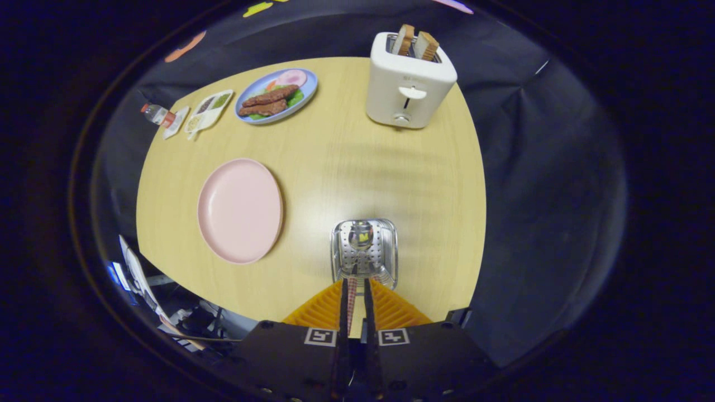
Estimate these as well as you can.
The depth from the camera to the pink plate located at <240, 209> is 11.3 inches.
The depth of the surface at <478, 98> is 20.2 inches.
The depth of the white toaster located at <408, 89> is 7.5 inches.
